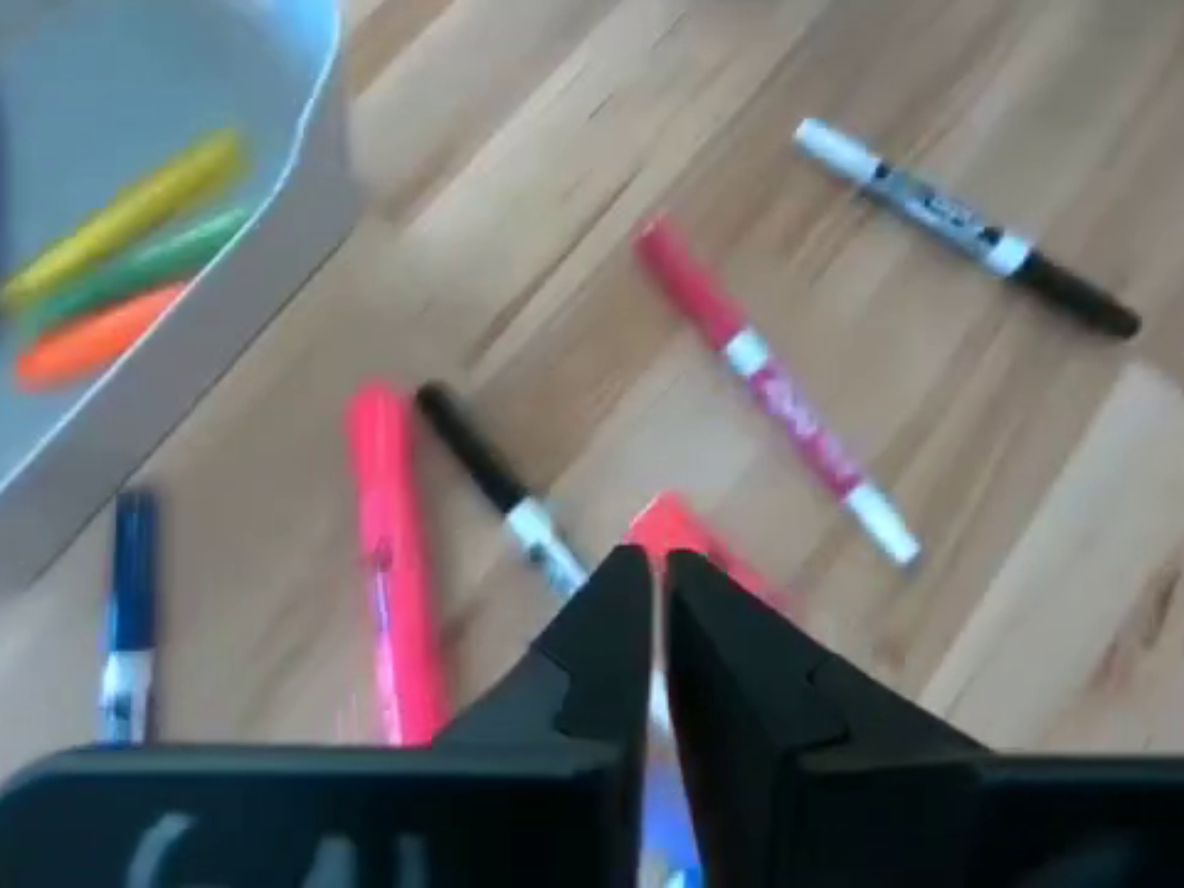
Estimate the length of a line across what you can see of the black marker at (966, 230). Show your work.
True span ~ 13.8 cm
Opposite edges: (798, 133), (1137, 330)
Span in pixels = sqrt((1137 - 798)**2 + (330 - 133)**2) = 392 px
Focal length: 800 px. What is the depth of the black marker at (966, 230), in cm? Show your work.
Depth = focal length * true span / span in pixels = 800 * 13.8 / 392 = 28.2 cm
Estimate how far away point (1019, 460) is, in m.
0.267
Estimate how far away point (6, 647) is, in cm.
22.3
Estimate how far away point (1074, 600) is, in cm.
26.1
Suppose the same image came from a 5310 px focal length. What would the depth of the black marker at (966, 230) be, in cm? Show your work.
Depth = focal length * true span / span in pixels = 5310 * 13.8 / 392 = 186.9 cm
